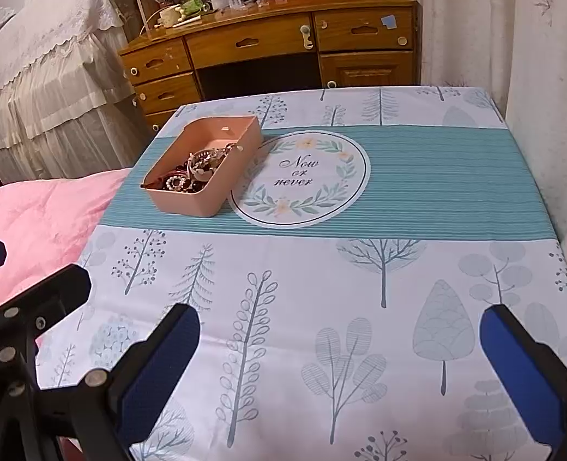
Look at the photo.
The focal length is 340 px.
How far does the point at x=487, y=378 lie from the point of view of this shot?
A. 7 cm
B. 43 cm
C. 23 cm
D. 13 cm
C.
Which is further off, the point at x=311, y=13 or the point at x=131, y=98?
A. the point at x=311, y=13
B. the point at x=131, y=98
B.
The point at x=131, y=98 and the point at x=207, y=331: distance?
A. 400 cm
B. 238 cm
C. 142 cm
C.
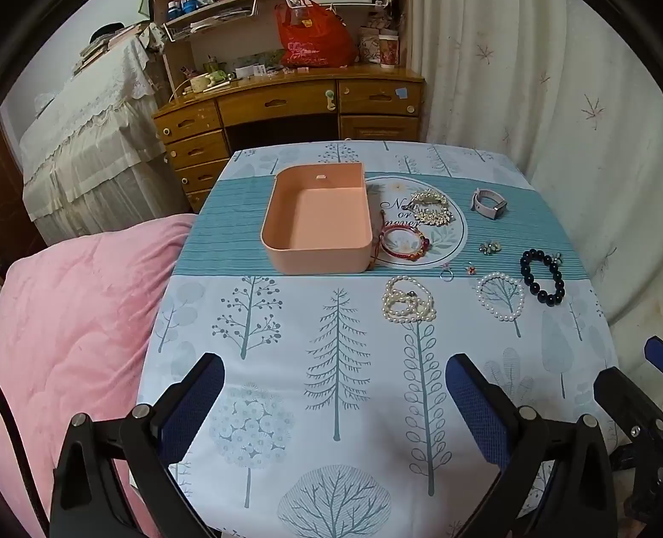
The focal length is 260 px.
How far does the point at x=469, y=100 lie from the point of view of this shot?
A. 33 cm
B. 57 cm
B.
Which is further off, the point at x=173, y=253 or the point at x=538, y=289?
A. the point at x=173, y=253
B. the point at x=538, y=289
A.
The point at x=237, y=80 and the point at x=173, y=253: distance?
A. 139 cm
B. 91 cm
B.
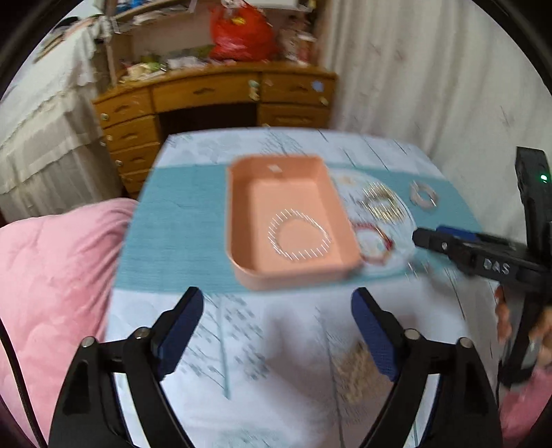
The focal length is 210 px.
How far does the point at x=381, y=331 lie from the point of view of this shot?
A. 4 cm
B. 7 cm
B.
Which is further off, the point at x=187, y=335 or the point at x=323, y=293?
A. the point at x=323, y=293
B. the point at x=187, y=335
A.
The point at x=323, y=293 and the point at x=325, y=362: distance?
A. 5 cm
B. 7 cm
B.
